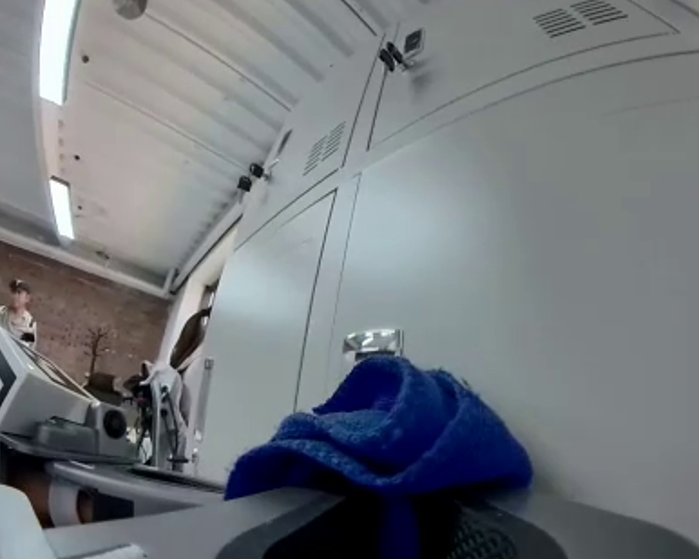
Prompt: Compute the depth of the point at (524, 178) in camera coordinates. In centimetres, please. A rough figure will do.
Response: 12 centimetres.

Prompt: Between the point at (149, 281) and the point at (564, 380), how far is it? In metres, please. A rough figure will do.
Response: 5.03 metres.

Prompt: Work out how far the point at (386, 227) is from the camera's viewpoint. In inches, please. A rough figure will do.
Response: 7 inches.

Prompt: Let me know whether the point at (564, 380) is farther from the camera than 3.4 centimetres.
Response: Yep.

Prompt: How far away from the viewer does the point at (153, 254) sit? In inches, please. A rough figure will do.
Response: 140 inches.

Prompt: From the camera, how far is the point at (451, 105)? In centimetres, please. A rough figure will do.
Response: 19 centimetres.

